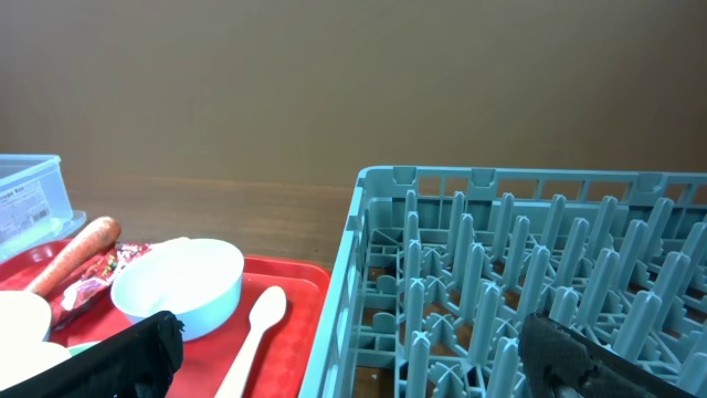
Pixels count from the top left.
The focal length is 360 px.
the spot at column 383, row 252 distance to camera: 0.431 meters.
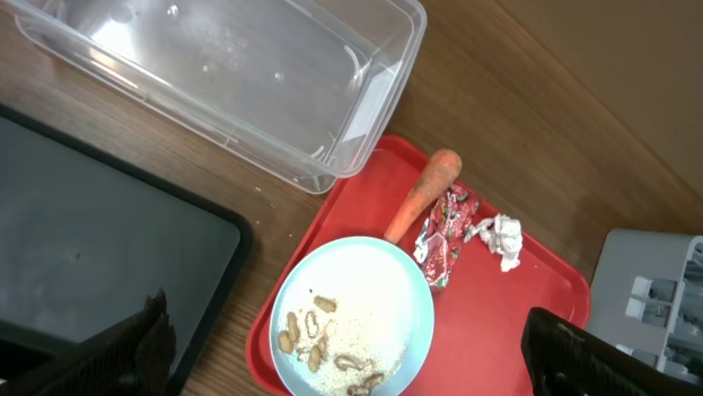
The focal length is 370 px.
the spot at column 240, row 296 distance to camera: 0.365 meters.
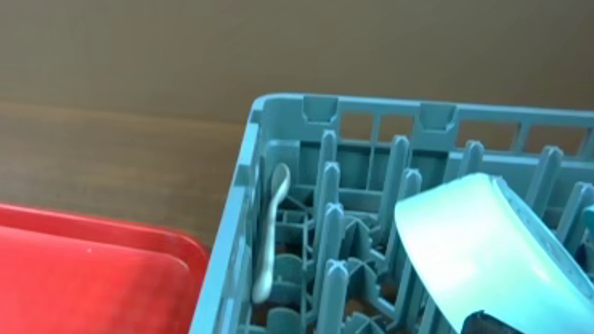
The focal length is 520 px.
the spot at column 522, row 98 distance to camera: 0.617 meters.
